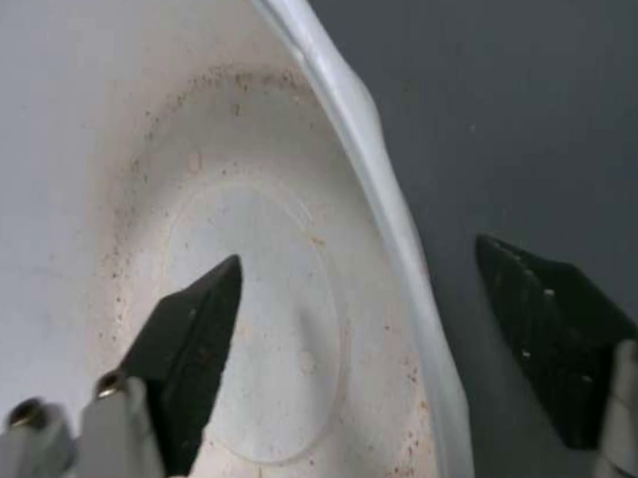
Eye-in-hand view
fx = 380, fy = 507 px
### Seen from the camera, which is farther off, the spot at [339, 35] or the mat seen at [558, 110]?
The spot at [339, 35], it's more distant.

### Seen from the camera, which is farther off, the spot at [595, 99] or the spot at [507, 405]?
The spot at [507, 405], it's more distant.

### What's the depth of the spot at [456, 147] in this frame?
0.154 meters.

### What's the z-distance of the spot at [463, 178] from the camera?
Somewhere near 0.155 meters.

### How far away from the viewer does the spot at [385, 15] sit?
0.158 meters or so.

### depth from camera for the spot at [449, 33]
It's 0.149 meters away.

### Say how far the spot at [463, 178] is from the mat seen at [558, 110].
The distance is about 0.038 meters.

